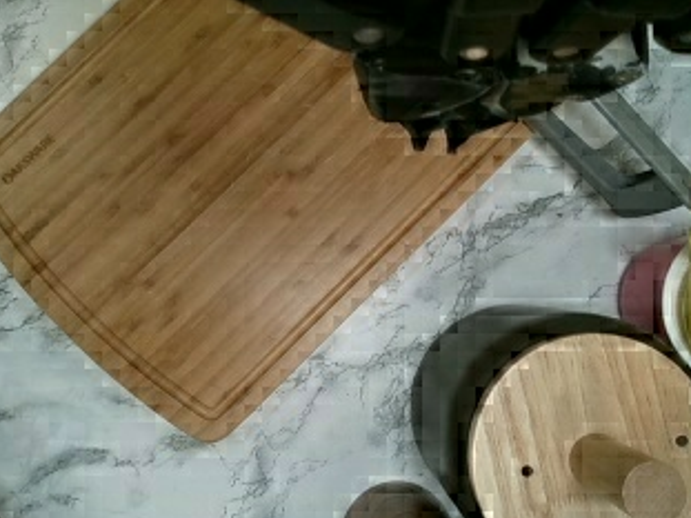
How far is the handle at x=614, y=152 from me, looking through this camera in m? 0.563 m
What depth would a depth sensor at the camera report for point x=625, y=125 in m? 0.482 m
Distance of point x=538, y=459 from the lens in m? 0.391 m
Point x=247, y=156 — depth in m? 0.525 m
i need the depth for point x=123, y=167
Give it in m. 0.519 m
Give me the direct distance from point x=123, y=167 to the handle at x=614, y=152. Give it in m. 0.389 m
